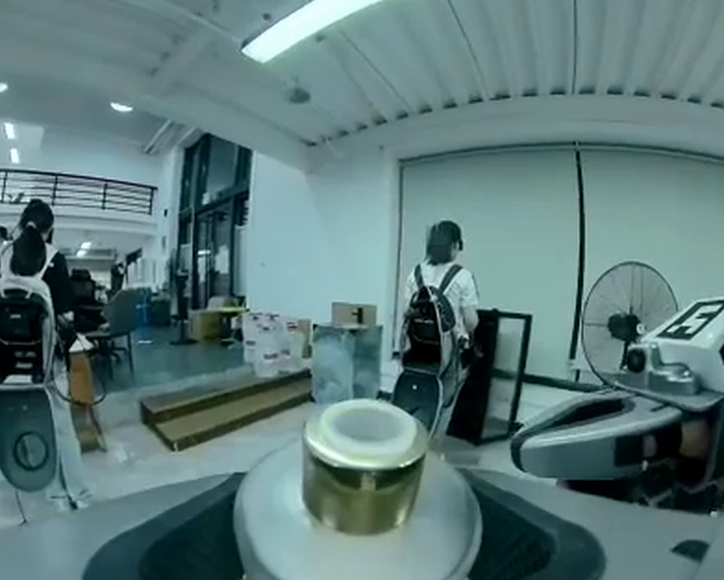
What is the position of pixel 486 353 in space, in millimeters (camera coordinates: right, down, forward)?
(927, 450, 1957)

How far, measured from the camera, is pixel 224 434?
6.035 ft

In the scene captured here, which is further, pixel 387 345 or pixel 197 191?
pixel 197 191

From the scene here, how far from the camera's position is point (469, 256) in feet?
8.638

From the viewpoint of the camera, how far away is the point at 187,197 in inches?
239.55

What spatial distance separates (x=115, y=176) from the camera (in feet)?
18.540

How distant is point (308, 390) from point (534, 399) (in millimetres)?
2153

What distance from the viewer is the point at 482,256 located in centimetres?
256.4

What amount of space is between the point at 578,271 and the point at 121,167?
9.346 meters

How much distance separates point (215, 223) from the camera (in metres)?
5.295

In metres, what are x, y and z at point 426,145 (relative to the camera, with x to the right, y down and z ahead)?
(0.637, -1.434, 2.651)

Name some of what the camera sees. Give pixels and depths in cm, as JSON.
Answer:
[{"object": "small container", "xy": [356, 569], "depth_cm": 5.0}]

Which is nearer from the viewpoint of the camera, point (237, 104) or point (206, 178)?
point (237, 104)

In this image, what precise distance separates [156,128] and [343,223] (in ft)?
21.392

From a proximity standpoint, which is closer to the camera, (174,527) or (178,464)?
(174,527)

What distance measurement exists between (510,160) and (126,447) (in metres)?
3.977

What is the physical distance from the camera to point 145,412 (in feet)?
5.810

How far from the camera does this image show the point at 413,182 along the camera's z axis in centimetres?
295.8
